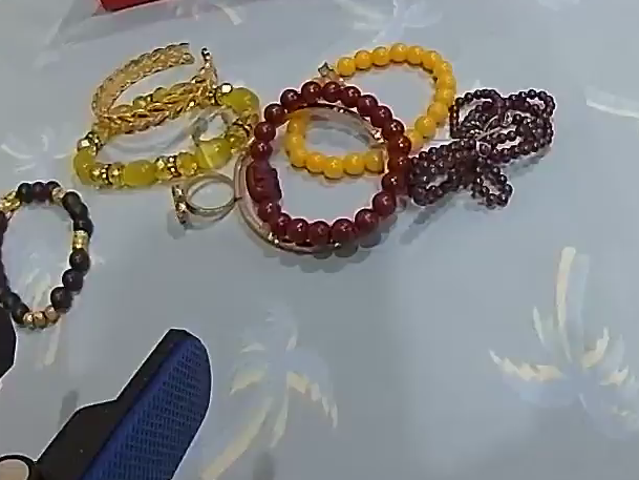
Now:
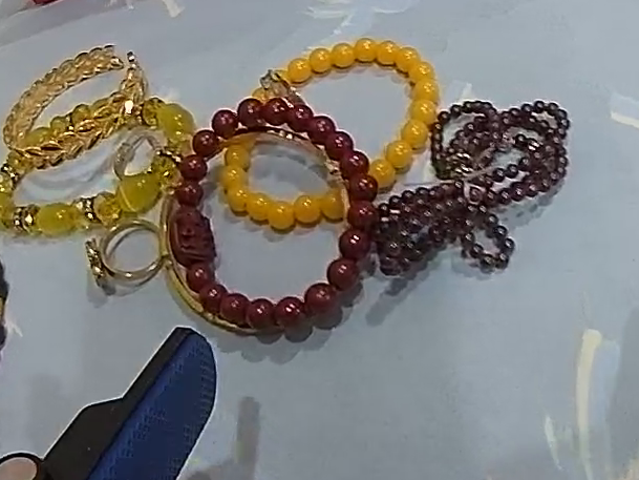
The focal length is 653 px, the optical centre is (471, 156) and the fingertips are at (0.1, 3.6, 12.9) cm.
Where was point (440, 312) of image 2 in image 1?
[454, 236]
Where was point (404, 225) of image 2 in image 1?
[429, 173]
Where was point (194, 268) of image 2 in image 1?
[265, 203]
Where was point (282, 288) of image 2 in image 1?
[337, 212]
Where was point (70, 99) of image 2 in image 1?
[149, 84]
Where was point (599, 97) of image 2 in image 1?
[578, 89]
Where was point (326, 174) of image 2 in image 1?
[369, 140]
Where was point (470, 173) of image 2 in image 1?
[481, 134]
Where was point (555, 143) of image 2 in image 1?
[544, 118]
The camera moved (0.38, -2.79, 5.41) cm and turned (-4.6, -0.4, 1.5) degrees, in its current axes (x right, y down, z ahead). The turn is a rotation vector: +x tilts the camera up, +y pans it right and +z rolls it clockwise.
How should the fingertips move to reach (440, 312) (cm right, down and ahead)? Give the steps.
Same point in image 1: (454, 236)
Lens distortion: small
Corrected for the turn = (454, 236) rotated by (4.6, 0.4, -1.5) degrees = (460, 184)
Shift in y = 184 - 312 = -128 px
Pixels from centre = 184 - 156 = 28 px
Depth = (focal length * move down - pixels from centre * move ahead) / shift = (653 * (-2.79) - 28 * 5.41) / (-128) = (-1821.87 - 151.48) / (-128) = -1973.35 / (-128) = 15.4 cm
Right of the camera = (x - centre x) * depth / focal length = (440 - 471) * 15.4 / 653 = -0.7 cm
Down from the camera = (y - centre y) * depth / focal length = (312 - 156) * 15.4 / 653 = 3.7 cm
Offset = (right, down, depth) - fingertips = (-0.7, 3.7, 15.4) - (0.1, 3.6, 12.9) = (-0.8, 0.1, 2.5) cm
Between the fingers? no
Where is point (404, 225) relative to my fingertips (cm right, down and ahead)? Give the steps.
Same point in image 1: (429, 173)
Lens distortion: small
Corrected for the turn = (429, 173) rotated by (4.6, 0.4, -1.5) degrees = (433, 122)
Shift in y = 122 - 225 = -103 px
Pixels from centre = 122 - 156 = -34 px
Depth = (focal length * move down - pixels from centre * move ahead) / shift = (653 * (-2.79) - (-34) * 5.41) / (-103) = (-1821.87 - (-183.94)) / (-103) = -1637.93 / (-103) = 15.9 cm
Right of the camera = (x - centre x) * depth / focal length = (404 - 471) * 15.9 / 653 = -1.6 cm
Down from the camera = (y - centre y) * depth / focal length = (225 - 156) * 15.9 / 653 = 1.7 cm
Offset = (right, down, depth) - fingertips = (-1.6, 1.7, 15.9) - (0.1, 3.6, 12.9) = (-1.7, -1.9, 3.0) cm
Between the fingers? no
